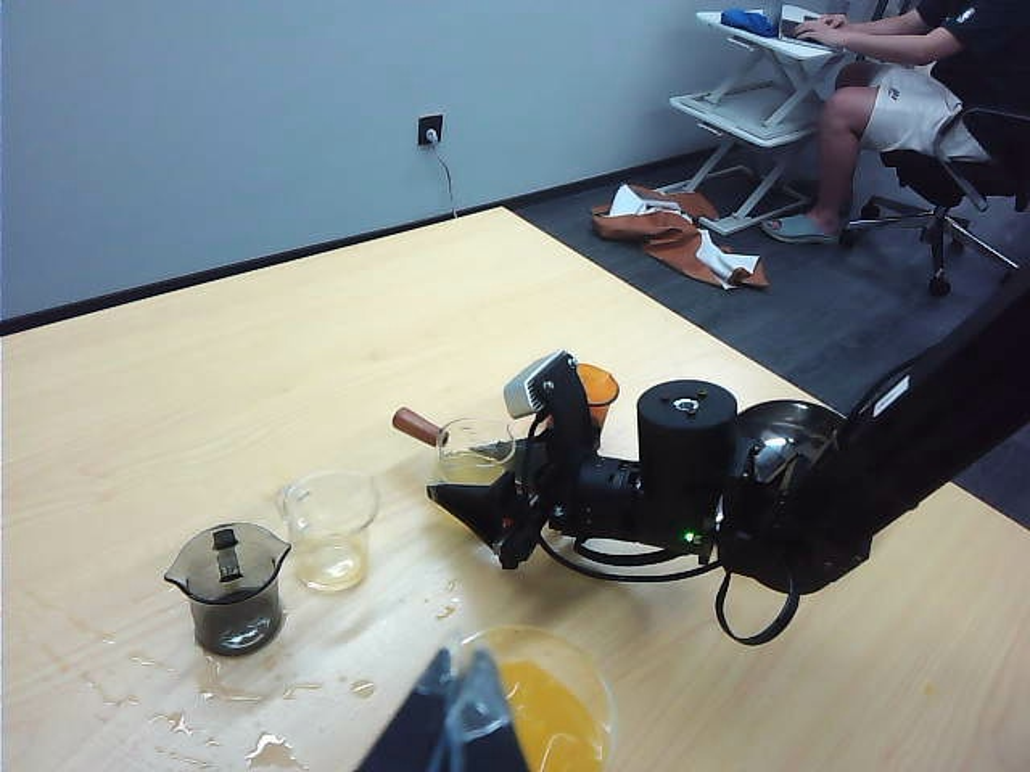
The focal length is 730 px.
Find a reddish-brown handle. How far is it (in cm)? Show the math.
Pixel: (409, 422)
Edges: (394, 414), (437, 437)
Span in the image = √((437 - 394)² + (437 - 414)²) = 49 px
Actual span ≈ 4.0 cm
Distance from the camera = focal length × actual span / span in the image = 730 × 4.0 / 49 = 59.6 cm
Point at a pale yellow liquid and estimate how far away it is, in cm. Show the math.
Pixel: (330, 562)
Edges: (295, 562), (366, 562)
Span in the image = 366 - 295 = 71 px
Actual span ≈ 4.8 cm
Distance from the camera = focal length × actual span / span in the image = 730 × 4.8 / 71 = 49.4 cm
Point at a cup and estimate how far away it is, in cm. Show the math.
Pixel: (330, 507)
Edges: (288, 531), (367, 531)
Span in the image = 367 - 288 = 79 px
Actual span ≈ 5.6 cm
Distance from the camera = focal length × actual span / span in the image = 730 × 5.6 / 79 = 51.7 cm
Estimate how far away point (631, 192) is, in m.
3.005
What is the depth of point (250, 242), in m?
2.137
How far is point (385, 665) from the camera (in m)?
0.463
